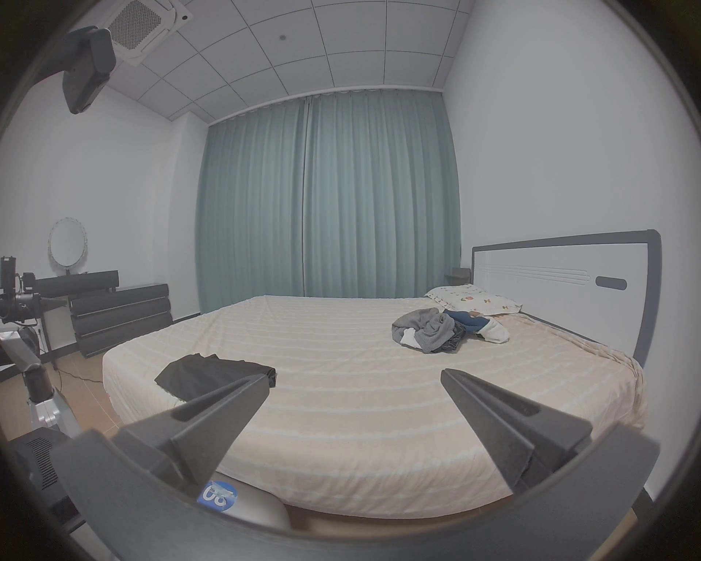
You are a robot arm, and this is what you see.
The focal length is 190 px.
1. Straight-line distance, the spot at pixel (198, 214) to the spot at pixel (256, 189) in feet?
Roughly 3.3 feet.
2. What distance separates the spot at pixel (332, 355) from the camera in feet?
Depth: 2.1 feet.
3. Where along the depth axis is the spot at pixel (286, 134), counting from the camera in feet?
Estimated at 6.2 feet.
